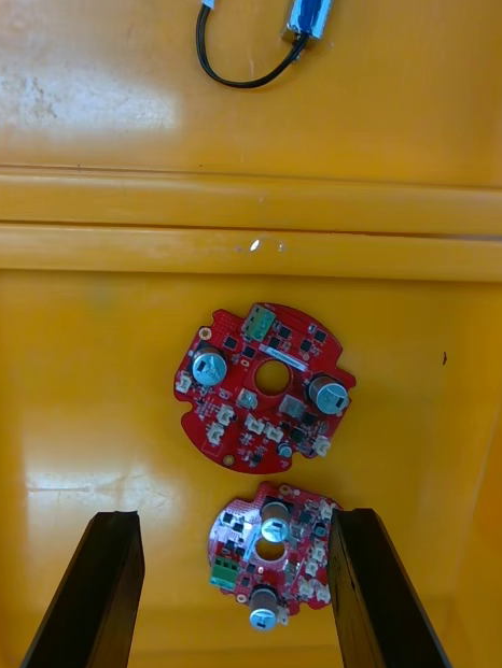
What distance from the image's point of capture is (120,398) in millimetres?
227

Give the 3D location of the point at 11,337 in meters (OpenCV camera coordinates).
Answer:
(-0.122, 0.002, 0.211)

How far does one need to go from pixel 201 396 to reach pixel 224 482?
0.065 meters

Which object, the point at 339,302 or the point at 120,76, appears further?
the point at 339,302

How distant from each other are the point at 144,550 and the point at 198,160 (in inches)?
9.00

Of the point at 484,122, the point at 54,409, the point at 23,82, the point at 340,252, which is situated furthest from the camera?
the point at 54,409

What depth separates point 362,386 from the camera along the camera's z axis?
0.782 ft

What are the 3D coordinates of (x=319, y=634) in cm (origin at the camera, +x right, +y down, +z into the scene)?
(4.7, 20.6, 29.3)

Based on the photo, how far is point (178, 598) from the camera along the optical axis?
27.5 centimetres

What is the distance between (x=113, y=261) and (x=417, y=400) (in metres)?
0.186

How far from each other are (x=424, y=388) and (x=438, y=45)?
0.171 metres

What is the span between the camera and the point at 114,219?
138 millimetres

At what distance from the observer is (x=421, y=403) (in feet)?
0.806

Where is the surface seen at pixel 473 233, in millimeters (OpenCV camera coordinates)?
(79, -36, 151)

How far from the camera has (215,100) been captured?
0.187m

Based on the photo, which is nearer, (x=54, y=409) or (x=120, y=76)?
(x=120, y=76)

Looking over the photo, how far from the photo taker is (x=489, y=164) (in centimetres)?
20.8

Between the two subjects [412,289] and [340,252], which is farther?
[412,289]

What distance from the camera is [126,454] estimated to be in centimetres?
23.8

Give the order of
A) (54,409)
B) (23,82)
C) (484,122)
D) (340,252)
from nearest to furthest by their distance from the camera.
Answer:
1. (340,252)
2. (23,82)
3. (484,122)
4. (54,409)

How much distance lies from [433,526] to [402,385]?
105 millimetres

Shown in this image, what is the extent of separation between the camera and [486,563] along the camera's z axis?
26.5 centimetres

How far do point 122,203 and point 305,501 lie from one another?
0.193 metres
